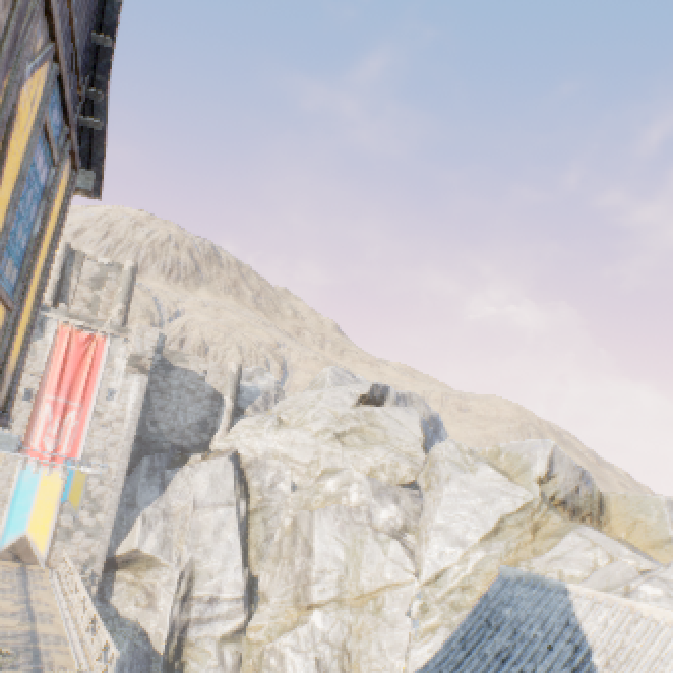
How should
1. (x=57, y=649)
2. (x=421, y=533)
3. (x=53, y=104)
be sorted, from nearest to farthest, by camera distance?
(x=53, y=104) → (x=57, y=649) → (x=421, y=533)

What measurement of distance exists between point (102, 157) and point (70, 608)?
2530 cm

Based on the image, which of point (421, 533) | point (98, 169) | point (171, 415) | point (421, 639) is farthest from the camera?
point (171, 415)

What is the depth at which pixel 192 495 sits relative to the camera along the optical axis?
38785 millimetres

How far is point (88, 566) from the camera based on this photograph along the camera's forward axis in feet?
114

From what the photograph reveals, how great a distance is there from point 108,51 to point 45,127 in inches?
90.0

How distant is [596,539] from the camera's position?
33.0 m

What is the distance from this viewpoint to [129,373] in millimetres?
37390

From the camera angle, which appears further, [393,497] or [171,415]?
[171,415]

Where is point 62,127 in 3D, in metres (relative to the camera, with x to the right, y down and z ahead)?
(-2.59, -1.97, 5.72)

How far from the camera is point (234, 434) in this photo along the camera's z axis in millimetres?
41986

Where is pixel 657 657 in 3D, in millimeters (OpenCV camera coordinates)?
(4225, 4390, 9866)

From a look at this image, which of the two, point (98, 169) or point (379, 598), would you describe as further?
point (379, 598)

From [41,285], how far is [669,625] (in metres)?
9.73

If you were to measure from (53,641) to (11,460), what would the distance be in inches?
588

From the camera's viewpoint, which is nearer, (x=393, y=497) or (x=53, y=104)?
(x=53, y=104)

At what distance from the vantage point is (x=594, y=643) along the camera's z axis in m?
10.6

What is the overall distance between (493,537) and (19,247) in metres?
32.4

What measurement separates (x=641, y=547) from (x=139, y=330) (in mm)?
29386

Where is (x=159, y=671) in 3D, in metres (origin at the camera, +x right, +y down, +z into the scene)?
(-9.35, 17.46, 32.61)

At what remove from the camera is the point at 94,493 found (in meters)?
35.5

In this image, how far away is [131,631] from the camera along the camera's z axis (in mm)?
33766

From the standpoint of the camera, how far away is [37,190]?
5.33 m
